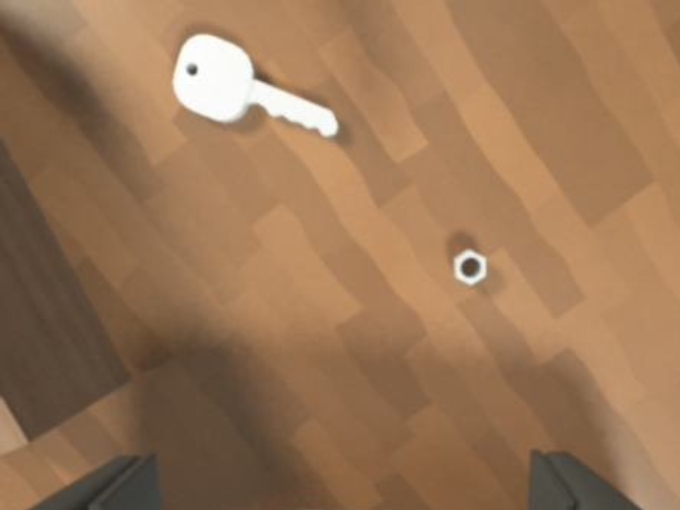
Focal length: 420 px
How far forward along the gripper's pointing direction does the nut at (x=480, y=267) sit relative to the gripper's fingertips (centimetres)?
about 5.9 cm

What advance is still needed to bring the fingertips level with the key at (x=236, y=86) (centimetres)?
about 5.8 cm

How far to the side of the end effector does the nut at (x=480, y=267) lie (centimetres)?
right by 3.9 cm

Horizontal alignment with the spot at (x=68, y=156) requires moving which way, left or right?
left

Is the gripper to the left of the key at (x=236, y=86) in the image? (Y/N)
N

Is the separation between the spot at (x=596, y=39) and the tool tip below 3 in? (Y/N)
N

